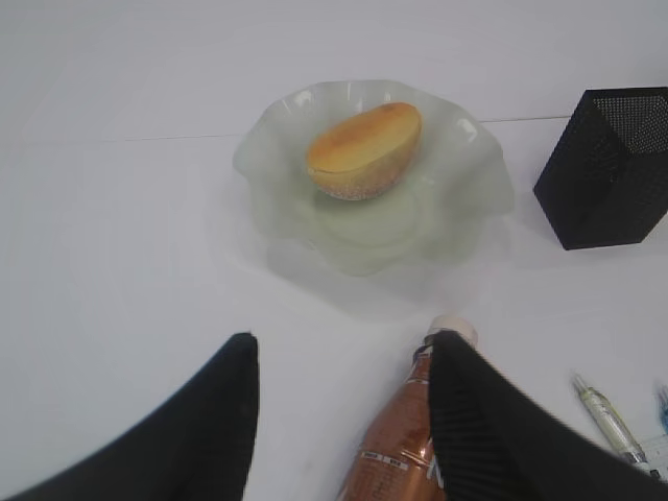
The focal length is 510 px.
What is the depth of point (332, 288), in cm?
39.4
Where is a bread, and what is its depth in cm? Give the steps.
Pixel: (362, 156)
Endpoints: (350, 118), (389, 188)
Apparent size = √((389 - 350)² + (188 - 118)²) = 80 px
Real size ≈ 6.6 cm
Distance = focal length × real size / apparent size = 510 × 6.6 / 80 = 42.1 cm
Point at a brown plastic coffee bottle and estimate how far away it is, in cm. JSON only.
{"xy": [395, 469], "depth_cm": 26.0}
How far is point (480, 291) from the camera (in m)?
0.40
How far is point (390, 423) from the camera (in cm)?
28.3
